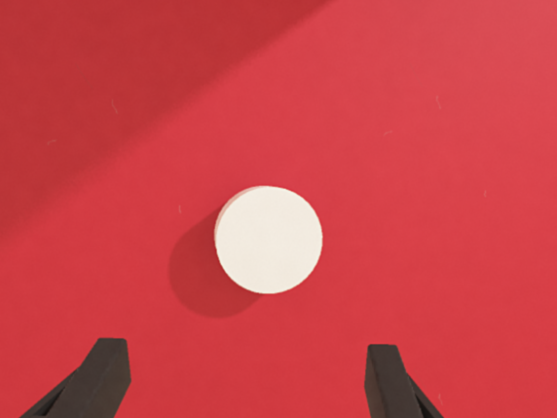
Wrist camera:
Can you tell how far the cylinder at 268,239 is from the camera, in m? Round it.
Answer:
Approximately 0.20 m
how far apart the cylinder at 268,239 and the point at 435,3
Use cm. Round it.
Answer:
Approximately 14 cm
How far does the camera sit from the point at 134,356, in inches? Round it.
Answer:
Approximately 9 in
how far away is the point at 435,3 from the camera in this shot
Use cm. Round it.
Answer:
Approximately 23 cm
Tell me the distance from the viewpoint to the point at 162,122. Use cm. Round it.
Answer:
Approximately 21 cm
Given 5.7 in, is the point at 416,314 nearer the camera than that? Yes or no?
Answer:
No
